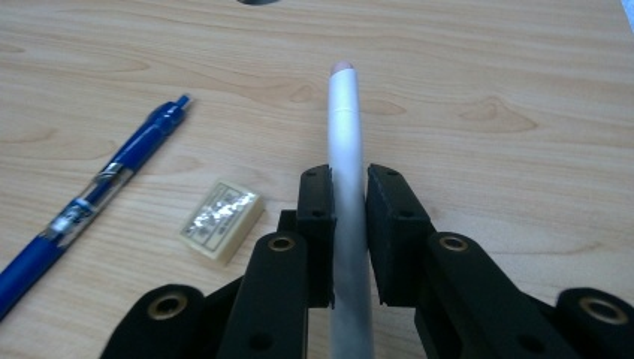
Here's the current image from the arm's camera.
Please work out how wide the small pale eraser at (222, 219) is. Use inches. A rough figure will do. 1 inch
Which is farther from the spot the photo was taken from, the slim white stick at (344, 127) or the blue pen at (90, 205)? the blue pen
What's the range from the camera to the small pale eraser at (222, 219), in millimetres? 134 millimetres
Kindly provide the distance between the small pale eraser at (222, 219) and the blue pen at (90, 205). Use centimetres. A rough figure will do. 6 centimetres
